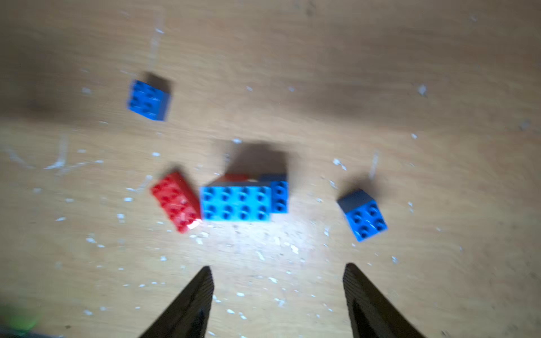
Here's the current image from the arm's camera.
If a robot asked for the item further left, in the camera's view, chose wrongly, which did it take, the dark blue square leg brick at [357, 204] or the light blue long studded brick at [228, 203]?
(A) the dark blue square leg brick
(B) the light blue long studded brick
(A)
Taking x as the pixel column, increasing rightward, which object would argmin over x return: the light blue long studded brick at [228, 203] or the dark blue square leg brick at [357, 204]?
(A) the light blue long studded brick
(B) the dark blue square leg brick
(A)
